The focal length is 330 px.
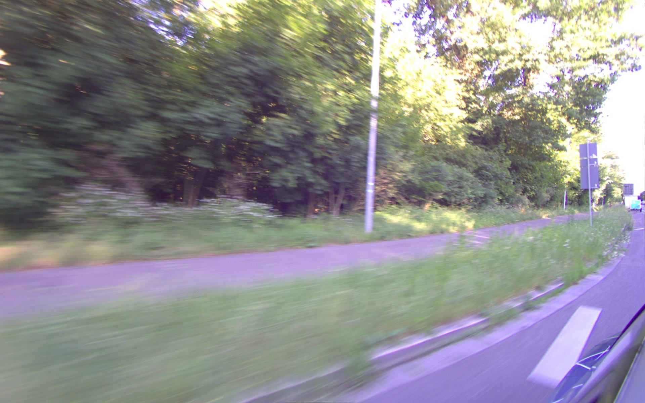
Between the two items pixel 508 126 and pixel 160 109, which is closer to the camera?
pixel 160 109

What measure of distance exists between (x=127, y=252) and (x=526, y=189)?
92.5 ft

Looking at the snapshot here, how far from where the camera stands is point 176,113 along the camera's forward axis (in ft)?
24.0

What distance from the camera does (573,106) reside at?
20506 mm

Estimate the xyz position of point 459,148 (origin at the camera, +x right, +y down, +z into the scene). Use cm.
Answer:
(843, -284, 1996)

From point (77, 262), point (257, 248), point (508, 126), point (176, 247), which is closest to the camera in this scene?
point (77, 262)

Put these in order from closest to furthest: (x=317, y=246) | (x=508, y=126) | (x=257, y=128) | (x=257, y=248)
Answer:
(x=257, y=248) < (x=317, y=246) < (x=257, y=128) < (x=508, y=126)

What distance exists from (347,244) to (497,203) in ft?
48.6

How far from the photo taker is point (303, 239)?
26.8ft

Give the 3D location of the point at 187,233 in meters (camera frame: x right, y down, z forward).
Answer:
(-3.00, 0.79, 7.67)

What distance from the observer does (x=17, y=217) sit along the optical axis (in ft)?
22.2

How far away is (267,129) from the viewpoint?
27.5 feet

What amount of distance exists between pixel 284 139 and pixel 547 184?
91.7 feet

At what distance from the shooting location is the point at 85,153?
715 cm

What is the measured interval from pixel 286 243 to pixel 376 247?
2.22 metres

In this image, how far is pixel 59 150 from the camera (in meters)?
6.65

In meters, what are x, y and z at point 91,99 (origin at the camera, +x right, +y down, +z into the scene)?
(-4.54, -1.89, 6.68)

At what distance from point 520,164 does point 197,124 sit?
2656 centimetres

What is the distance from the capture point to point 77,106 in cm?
675

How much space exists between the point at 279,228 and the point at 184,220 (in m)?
2.45

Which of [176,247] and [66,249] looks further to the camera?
[176,247]

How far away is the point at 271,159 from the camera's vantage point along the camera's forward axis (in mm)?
8918
